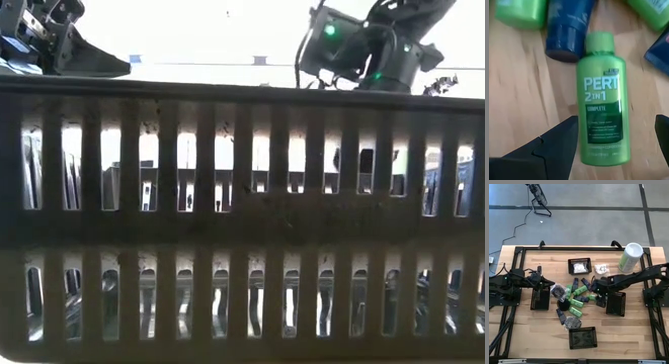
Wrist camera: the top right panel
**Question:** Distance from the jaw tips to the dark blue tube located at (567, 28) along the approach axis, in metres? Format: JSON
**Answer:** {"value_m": 0.032}

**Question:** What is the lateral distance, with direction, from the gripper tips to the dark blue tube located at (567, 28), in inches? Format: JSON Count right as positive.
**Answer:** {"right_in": -1.5}

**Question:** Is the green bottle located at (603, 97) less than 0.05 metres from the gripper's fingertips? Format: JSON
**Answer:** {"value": true}

